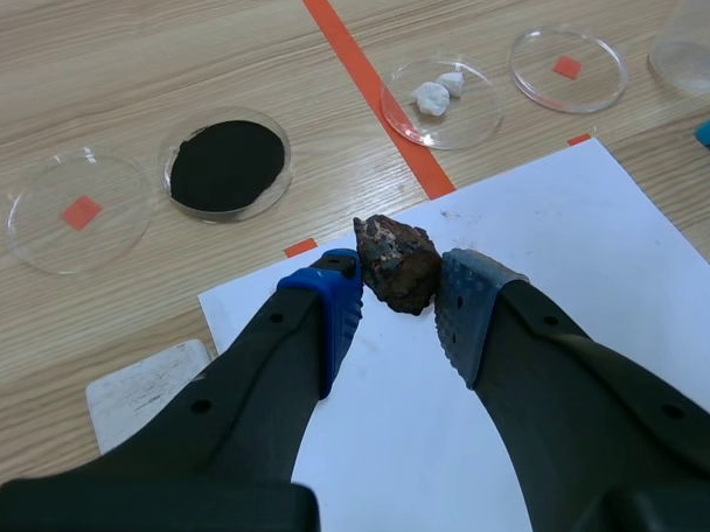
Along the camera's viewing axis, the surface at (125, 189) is 0.304 m out.
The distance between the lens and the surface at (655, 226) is 0.299 m.
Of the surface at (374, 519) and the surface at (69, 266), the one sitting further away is the surface at (69, 266).
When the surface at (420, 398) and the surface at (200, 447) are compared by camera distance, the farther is the surface at (420, 398).
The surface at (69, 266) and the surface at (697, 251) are 0.394 m apart.
